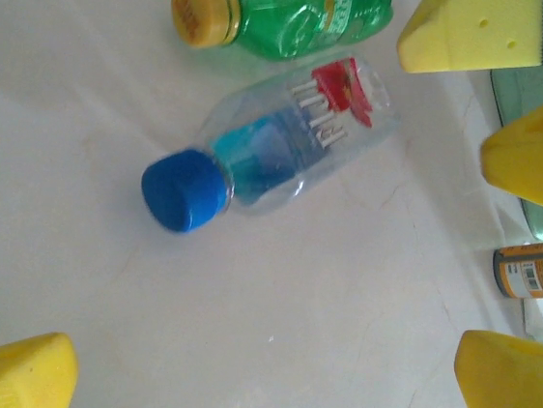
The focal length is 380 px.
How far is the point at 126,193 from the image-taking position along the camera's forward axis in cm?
16.6

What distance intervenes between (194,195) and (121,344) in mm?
69

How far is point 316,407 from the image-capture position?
206mm

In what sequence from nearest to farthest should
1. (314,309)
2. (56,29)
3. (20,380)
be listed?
1. (20,380)
2. (56,29)
3. (314,309)

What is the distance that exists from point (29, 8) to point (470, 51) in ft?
0.616

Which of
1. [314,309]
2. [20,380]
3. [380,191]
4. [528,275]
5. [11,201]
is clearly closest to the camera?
[20,380]

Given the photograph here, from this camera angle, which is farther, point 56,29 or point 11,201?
point 56,29

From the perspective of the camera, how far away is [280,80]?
177 millimetres

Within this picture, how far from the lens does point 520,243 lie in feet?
1.473

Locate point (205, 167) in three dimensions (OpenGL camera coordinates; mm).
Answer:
(-25, 14, -144)

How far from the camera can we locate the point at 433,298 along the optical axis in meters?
0.305

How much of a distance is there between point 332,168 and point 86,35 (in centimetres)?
12.9

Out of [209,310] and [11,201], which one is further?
[209,310]

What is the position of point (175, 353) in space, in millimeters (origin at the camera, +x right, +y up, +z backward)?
(-42, -65, -164)

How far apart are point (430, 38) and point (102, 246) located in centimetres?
16.1

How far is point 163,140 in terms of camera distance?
18.4cm

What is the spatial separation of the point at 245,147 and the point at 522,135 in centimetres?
10.2

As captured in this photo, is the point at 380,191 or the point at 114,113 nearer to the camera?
the point at 114,113

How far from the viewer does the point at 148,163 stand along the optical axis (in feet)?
0.577

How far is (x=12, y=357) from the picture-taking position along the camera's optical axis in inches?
2.99

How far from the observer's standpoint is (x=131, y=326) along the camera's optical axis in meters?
0.155

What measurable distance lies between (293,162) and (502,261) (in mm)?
322

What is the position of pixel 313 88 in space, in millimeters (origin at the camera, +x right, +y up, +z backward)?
(20, 55, -183)
